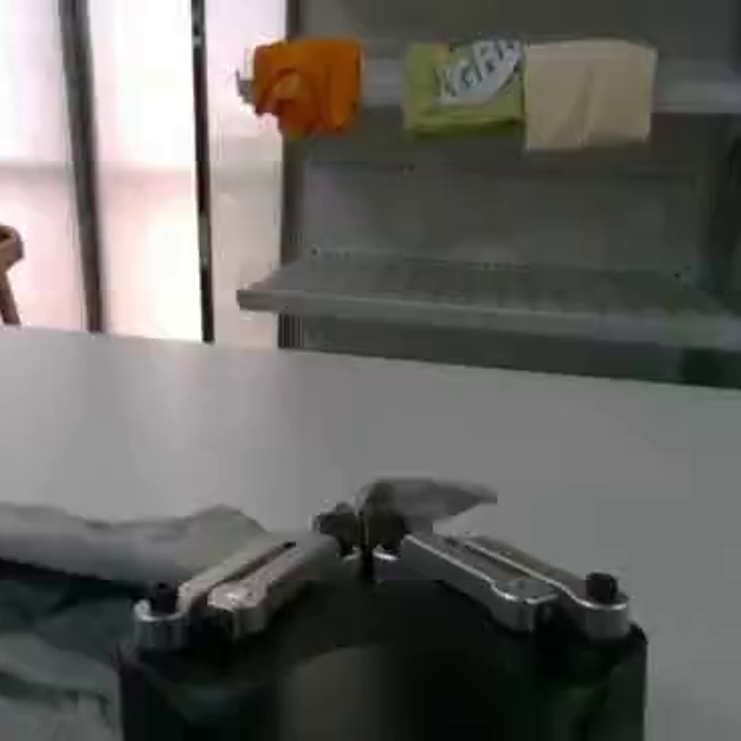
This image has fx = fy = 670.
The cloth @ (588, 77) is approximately 19.1 cm in width.
